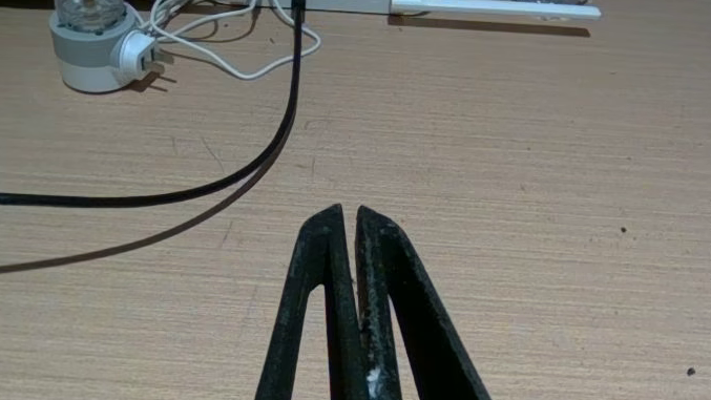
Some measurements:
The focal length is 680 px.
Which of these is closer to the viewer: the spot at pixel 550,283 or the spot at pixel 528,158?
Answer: Comparing how far the spot at pixel 550,283 and the spot at pixel 528,158 are from the camera, the nearer is the spot at pixel 550,283.
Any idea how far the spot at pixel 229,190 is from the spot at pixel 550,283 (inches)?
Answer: A string stretched from the spot at pixel 229,190 to the spot at pixel 550,283 would measure 7.7 in.
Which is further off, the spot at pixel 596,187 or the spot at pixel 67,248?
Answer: Of the spot at pixel 596,187 and the spot at pixel 67,248, the more distant from the viewpoint is the spot at pixel 596,187.
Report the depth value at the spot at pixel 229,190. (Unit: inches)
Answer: The spot at pixel 229,190 has a depth from the camera of 16.6 in.
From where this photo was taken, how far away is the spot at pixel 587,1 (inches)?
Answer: The z-distance from the camera to the spot at pixel 587,1 is 25.3 in.
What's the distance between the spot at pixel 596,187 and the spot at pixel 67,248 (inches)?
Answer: A string stretched from the spot at pixel 596,187 to the spot at pixel 67,248 would measure 12.9 in.
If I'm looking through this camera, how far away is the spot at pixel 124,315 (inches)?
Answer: The distance between the lens and the spot at pixel 124,315 is 13.5 in.
